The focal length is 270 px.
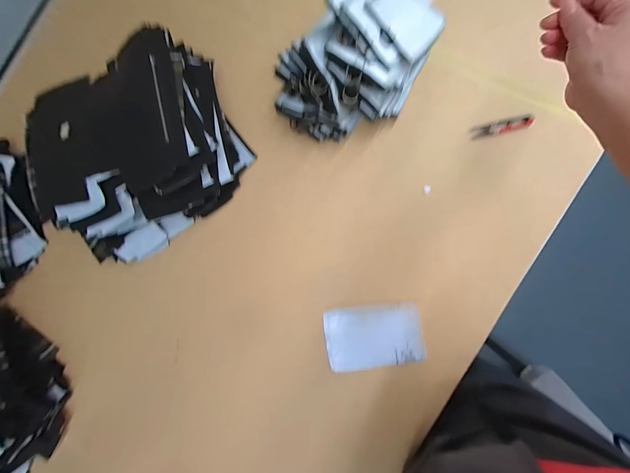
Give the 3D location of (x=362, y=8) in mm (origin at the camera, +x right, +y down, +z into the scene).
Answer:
(76, -362, 423)

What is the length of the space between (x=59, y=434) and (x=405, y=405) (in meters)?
0.718

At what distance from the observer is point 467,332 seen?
1.583 ft

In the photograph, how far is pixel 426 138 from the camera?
0.518 m

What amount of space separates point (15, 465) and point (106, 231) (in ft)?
1.622

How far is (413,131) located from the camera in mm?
525

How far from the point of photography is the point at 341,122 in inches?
18.84

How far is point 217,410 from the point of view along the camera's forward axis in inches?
23.00

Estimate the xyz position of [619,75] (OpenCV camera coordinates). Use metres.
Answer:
(0.297, -0.157, 0.260)

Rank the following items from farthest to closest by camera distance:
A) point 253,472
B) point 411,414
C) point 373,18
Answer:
point 253,472, point 411,414, point 373,18

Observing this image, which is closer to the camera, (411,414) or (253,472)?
(411,414)

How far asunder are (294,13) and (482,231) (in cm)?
56.9

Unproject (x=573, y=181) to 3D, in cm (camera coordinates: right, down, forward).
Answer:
(45.4, -9.6, 46.5)

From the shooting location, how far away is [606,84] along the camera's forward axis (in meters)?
0.265

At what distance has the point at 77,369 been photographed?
1.917 feet

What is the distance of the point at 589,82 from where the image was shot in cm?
27.6

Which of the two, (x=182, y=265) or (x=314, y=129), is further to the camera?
(x=182, y=265)

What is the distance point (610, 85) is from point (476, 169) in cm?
23.7

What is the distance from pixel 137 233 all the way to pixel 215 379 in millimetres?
353

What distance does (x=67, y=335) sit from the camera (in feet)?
1.983

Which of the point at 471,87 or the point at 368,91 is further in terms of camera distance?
the point at 471,87

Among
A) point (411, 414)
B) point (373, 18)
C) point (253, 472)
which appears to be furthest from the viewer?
point (253, 472)

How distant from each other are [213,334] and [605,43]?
73.0cm
